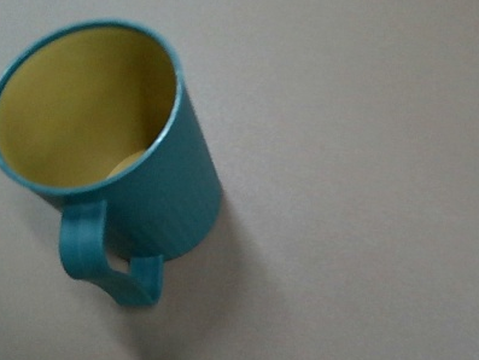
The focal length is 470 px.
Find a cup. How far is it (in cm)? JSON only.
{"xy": [93, 127], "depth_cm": 24.4}
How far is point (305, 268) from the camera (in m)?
0.252
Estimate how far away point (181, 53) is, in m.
0.312
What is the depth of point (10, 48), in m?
0.328
